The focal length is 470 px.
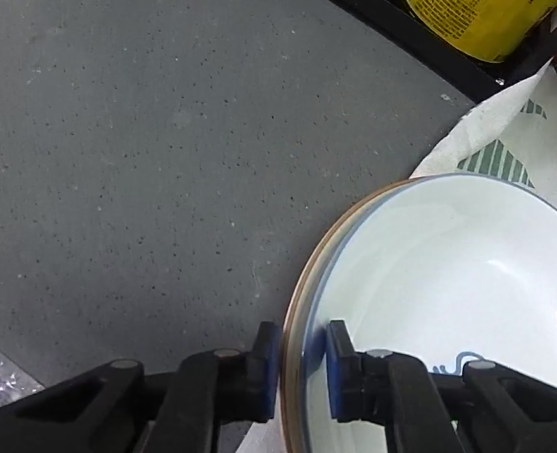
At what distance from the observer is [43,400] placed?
3.04 inches

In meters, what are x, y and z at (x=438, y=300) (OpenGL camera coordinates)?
(0.073, -0.034, -0.205)

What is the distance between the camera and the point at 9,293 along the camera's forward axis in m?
0.174

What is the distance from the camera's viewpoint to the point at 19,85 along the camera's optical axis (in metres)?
0.212

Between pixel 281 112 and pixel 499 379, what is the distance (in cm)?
19.7

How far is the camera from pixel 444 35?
0.283m

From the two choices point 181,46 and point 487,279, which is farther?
point 181,46

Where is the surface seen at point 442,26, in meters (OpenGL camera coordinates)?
(0.108, 0.133, -0.280)

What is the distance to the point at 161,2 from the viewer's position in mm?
262

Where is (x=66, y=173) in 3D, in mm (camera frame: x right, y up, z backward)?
(-99, 24, -202)

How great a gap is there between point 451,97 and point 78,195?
0.249 metres

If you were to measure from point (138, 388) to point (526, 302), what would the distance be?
0.200 m

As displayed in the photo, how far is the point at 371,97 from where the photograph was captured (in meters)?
0.280

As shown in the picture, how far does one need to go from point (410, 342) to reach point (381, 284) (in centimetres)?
2.9

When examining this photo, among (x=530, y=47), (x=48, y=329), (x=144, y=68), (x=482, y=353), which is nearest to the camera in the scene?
(x=48, y=329)

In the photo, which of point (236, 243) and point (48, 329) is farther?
point (236, 243)

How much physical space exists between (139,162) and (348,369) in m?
0.150

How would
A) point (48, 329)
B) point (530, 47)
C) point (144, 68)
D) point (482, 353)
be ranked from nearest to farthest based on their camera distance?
point (48, 329) → point (482, 353) → point (144, 68) → point (530, 47)

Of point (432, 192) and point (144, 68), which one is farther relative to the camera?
point (144, 68)

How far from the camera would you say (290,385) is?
0.146 metres

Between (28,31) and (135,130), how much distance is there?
3.81 inches

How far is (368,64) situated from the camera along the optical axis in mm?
293

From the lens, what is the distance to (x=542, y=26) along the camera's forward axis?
258mm
